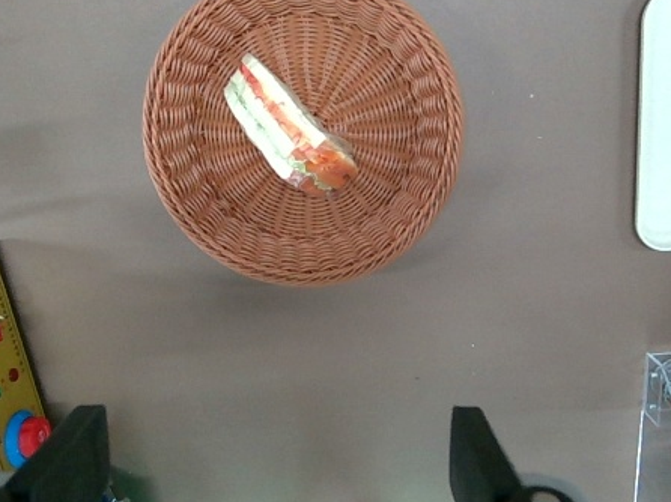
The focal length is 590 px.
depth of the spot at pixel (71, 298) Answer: It's about 63.6 centimetres away.
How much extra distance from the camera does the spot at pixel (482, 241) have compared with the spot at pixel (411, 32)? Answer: Depth difference is 11.7 centimetres.
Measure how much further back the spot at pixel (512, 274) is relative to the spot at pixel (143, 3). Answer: I'd say 8.7 centimetres.
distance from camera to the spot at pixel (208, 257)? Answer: 62.3 centimetres, roughly.
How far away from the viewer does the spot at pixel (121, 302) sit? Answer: It's 63.8 centimetres away.
